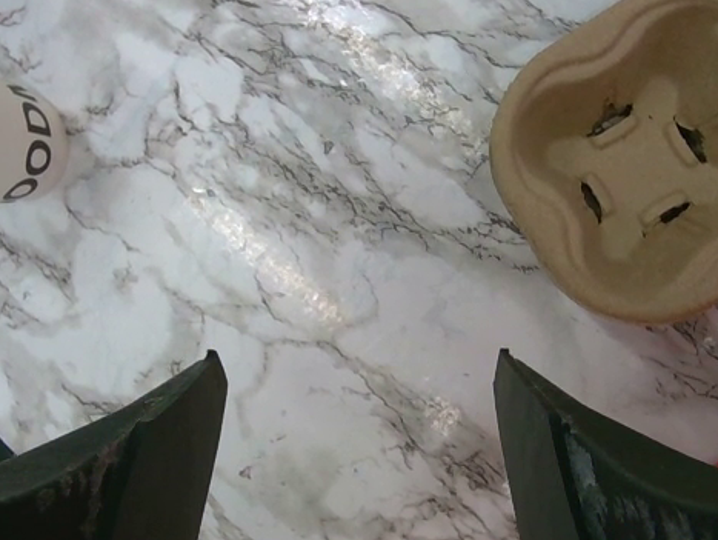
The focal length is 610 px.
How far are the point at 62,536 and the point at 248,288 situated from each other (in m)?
0.256

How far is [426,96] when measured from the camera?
0.968 feet

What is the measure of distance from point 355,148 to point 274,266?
7.5 cm

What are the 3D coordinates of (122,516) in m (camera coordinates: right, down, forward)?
(-0.036, 0.037, 0.090)

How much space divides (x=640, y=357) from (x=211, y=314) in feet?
0.727

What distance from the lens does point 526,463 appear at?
117mm

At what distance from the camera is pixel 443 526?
30.6 cm

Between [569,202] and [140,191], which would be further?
[140,191]

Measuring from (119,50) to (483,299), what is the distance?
24.0 centimetres

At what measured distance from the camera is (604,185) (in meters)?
0.244

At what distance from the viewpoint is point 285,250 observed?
32.1cm

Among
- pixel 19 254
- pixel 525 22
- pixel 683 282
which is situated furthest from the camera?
pixel 19 254

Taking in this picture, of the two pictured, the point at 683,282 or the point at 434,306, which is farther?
the point at 434,306

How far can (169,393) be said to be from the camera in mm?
121

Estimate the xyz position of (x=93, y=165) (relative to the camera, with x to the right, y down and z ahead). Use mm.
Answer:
(-151, -59, 350)

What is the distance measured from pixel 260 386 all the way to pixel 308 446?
0.042m

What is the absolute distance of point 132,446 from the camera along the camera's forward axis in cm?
9.5

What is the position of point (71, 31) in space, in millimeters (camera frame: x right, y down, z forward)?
(-161, -134, 348)

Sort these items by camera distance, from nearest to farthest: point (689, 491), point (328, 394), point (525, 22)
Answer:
1. point (689, 491)
2. point (525, 22)
3. point (328, 394)

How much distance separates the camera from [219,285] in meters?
0.333

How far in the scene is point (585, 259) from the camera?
21.0 centimetres

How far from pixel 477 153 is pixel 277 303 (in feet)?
0.423

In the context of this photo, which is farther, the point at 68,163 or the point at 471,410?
the point at 68,163
